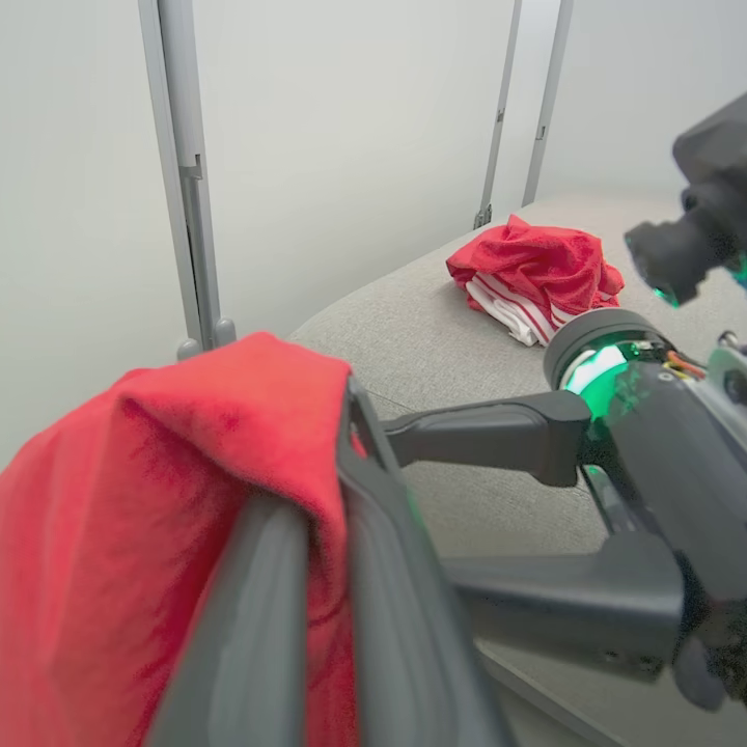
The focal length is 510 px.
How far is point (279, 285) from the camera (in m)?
0.931
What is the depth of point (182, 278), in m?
0.741
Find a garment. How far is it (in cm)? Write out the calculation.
Pixel: (531, 271)
Edges: (474, 308), (600, 241)
Apparent size = sqrt((600 - 474)**2 + (308 - 241)**2) = 143 px
True size ~ 14.5 cm
Distance = focal length * true size / apparent size = 510 * 14.5 / 143 = 51.7 cm
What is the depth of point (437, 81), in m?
1.123
